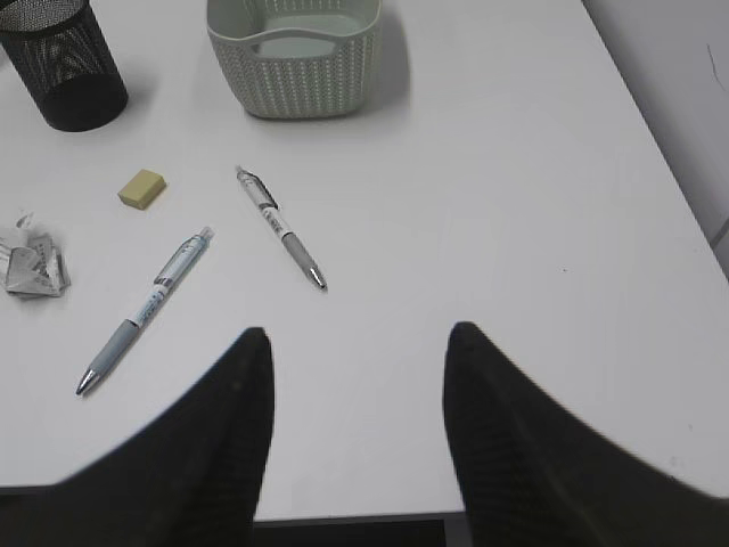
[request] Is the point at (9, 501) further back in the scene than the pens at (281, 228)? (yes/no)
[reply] No.
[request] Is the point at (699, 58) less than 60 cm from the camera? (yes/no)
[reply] Yes.
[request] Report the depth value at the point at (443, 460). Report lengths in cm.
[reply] 32.9 cm or so.
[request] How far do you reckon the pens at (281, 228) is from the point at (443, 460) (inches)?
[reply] 8.0 in or so.
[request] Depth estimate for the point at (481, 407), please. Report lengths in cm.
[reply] I'd estimate 9.3 cm.
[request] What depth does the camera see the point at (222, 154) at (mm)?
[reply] Looks like 491 mm.
